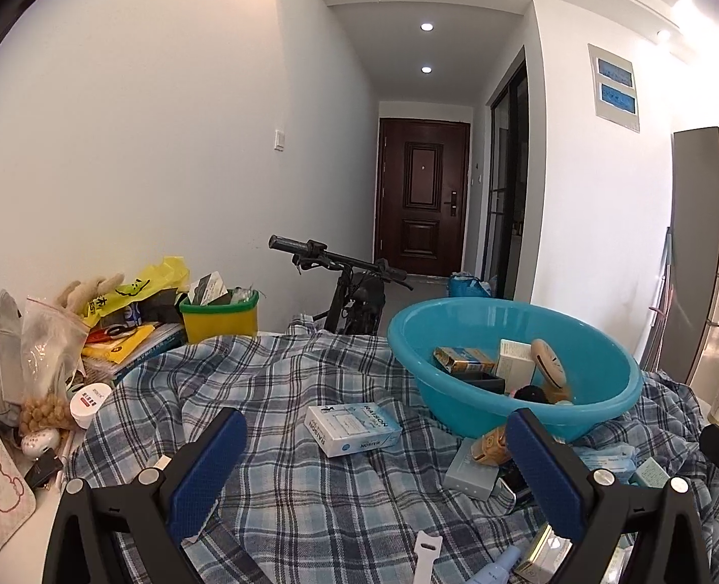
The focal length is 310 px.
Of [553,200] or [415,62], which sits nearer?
[553,200]

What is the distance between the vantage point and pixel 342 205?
8.325 ft

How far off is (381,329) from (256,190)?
5.365ft

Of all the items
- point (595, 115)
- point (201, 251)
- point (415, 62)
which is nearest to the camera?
point (201, 251)

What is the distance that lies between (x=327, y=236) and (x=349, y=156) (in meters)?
0.882

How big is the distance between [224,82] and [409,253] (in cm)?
364.8

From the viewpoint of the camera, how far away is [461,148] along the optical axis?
3.723 meters

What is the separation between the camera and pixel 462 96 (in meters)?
3.210

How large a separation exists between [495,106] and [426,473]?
134.29 inches

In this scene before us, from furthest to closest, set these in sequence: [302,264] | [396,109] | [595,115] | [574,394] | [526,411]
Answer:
[396,109] > [595,115] > [302,264] > [574,394] > [526,411]

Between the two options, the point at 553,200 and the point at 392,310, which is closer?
the point at 553,200

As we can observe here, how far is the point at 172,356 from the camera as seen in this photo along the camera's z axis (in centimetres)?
36.6

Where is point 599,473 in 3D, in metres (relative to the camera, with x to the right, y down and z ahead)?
(0.064, 0.047, 0.054)

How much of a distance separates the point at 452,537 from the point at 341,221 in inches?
97.93

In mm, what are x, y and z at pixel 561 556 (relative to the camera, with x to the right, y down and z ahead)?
(147, 192, 128)

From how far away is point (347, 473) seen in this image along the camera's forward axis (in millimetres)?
257

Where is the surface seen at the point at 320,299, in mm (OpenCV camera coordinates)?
(-271, 50, 2173)

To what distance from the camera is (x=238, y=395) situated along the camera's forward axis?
382 mm

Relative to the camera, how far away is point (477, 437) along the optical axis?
284mm

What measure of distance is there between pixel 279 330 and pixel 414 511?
4.524ft

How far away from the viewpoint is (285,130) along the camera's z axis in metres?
1.326

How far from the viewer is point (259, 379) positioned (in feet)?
1.337

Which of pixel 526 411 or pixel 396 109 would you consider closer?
pixel 526 411
